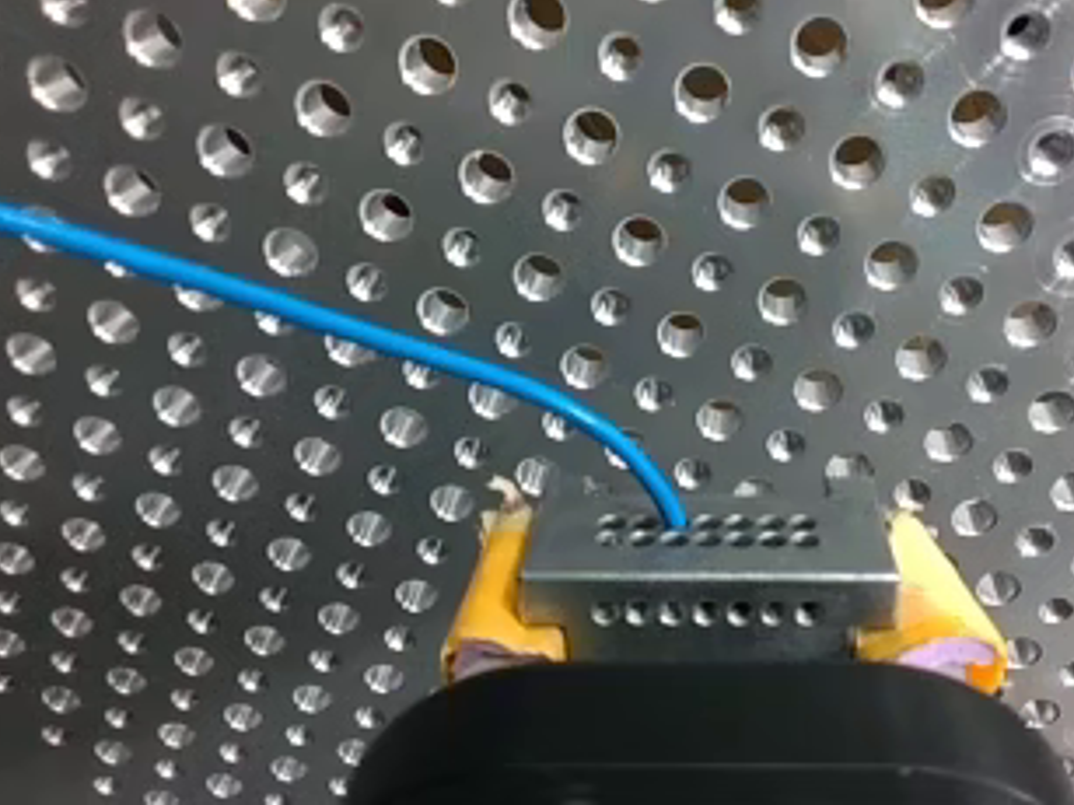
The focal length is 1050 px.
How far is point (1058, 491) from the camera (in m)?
0.213
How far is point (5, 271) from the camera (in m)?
0.196
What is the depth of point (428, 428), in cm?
21.0
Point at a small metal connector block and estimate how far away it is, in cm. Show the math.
Position in the image: (750, 586)
Endpoints: (522, 581), (896, 572)
Size in the image = √((896 − 522)² + (581 − 572)²) = 374 px
Physical size ≈ 3.9 cm
Distance from the camera = focal length × physical size / size in the image = 1050 × 3.9 / 374 = 10.9 cm
